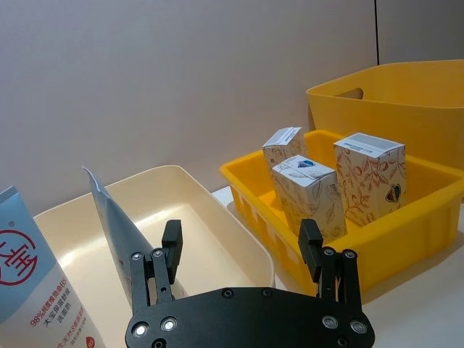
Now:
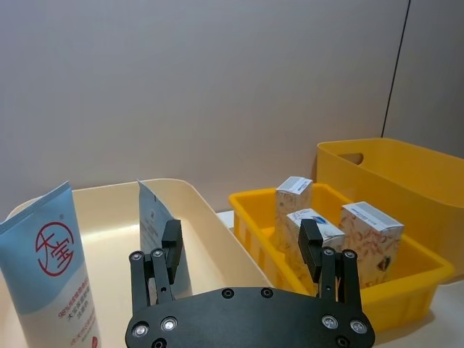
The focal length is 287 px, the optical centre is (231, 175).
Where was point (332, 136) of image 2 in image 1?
[321, 78]
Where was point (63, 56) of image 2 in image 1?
[11, 71]
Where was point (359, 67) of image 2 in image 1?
out of view
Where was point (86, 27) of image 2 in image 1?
[23, 34]
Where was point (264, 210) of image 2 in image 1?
[263, 173]
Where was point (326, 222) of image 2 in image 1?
[314, 164]
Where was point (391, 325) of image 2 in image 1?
[416, 258]
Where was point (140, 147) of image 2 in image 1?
[119, 143]
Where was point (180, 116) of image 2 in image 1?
[150, 100]
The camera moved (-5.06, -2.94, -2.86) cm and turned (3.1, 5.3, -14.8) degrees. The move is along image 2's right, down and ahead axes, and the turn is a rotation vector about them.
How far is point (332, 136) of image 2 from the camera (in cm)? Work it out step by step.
Match in image 1: (321, 78)
Lens distortion: small
With the camera's turn undone = (321, 78) rotated by (-3.1, -5.3, 14.8) degrees = (311, 119)
Shift in x = 311 - 332 = -21 px
Pixels from centre = 311 - 231 = 80 px
Depth = (focal length * move right - pixels from centre * move ahead) / shift = (287 * (-5.06) - 80 * (-2.86)) / (-21) = (-1452.22 - (-228.8)) / (-21) = -1223.42 / (-21) = 58.3 cm
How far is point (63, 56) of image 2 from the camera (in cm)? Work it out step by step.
Match in image 1: (11, 71)
Lens distortion: small
With the camera's turn undone = (11, 71) rotated by (-3.1, -5.3, 14.8) degrees = (7, 23)
Shift in x = 7 - 63 = -56 px
Pixels from centre = 7 - 231 = -224 px
Depth = (focal length * move right - pixels from centre * move ahead) / shift = (287 * (-5.06) - (-224) * (-2.86)) / (-56) = (-1452.22 - 640.64) / (-56) = -2092.86 / (-56) = 37.4 cm
